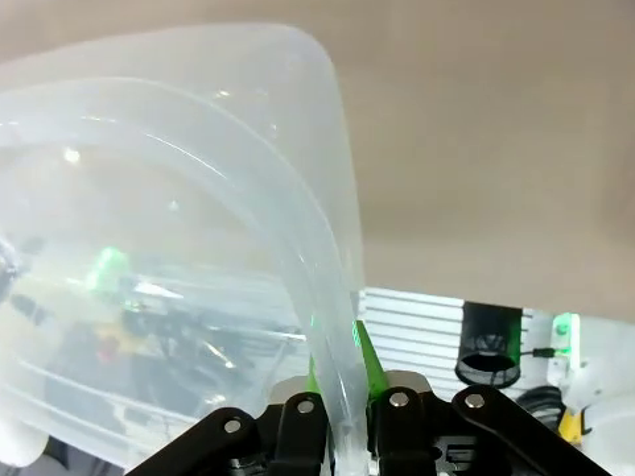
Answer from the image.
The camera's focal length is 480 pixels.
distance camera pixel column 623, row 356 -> approximately 44.6 cm
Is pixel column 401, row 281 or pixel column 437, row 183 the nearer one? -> pixel column 437, row 183
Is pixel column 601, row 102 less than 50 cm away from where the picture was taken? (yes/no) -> yes
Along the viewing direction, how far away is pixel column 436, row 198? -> approximately 33.7 cm
